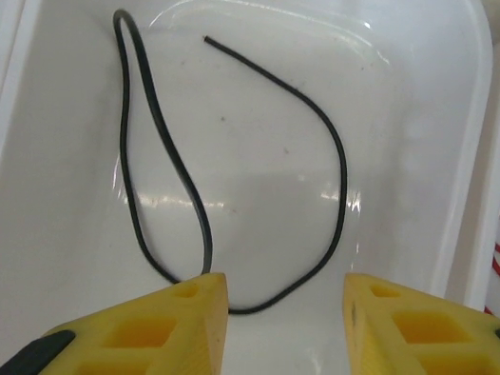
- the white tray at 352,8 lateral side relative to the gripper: Right.
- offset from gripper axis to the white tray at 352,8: 3 cm to the right and 6 cm up.
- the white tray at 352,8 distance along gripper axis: 12 cm.
